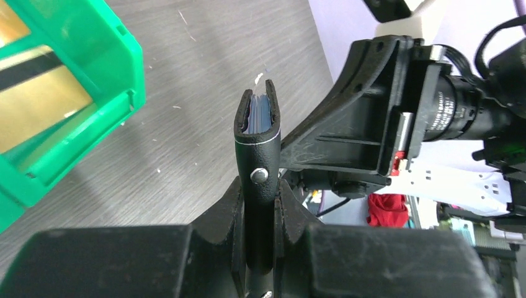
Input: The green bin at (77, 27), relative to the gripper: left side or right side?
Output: Left
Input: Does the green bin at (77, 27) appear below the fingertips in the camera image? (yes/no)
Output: No
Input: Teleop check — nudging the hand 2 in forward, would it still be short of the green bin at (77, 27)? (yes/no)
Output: Yes
